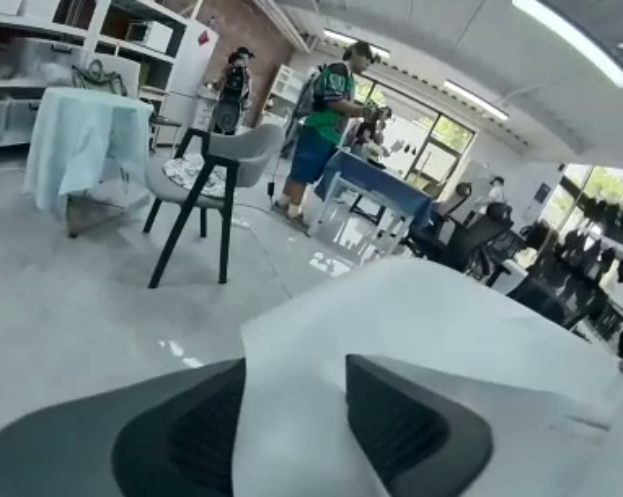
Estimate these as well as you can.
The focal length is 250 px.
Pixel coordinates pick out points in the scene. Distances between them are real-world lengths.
### What is the Euclidean distance between the spot at pixel (172, 142) and the spot at pixel (266, 150)? A rough figure will do.
2.7 m.

### Estimate depth: the spot at pixel (196, 109). A rough figure will do.
3.0 m.

### The spot at pixel (172, 142) and the spot at pixel (175, 272): which of them is farther from the lens?
The spot at pixel (172, 142).

